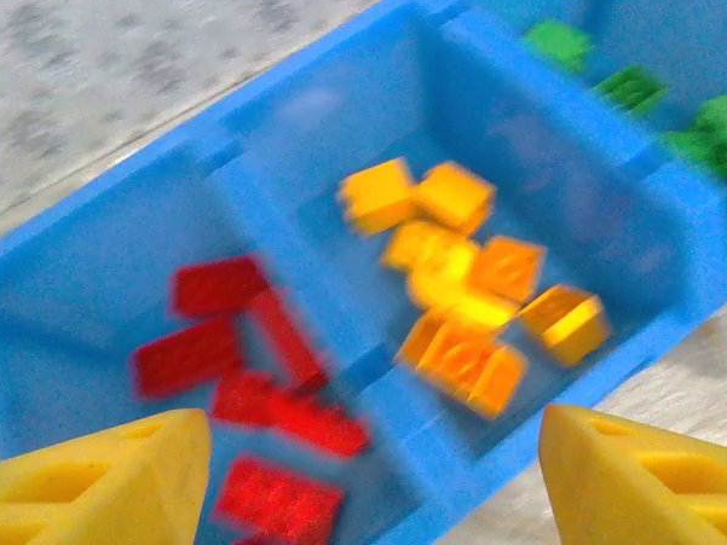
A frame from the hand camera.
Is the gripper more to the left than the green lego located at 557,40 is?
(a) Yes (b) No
(a)

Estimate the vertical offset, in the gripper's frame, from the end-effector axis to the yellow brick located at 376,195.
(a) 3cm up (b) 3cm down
(b)

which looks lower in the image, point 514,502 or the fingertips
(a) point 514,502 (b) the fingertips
(a)

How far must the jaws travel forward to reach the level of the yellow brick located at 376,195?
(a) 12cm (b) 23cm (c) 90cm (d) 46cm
(b)

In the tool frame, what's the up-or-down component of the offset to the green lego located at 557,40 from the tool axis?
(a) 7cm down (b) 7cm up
(b)

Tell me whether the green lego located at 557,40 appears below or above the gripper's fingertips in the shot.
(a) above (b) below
(a)

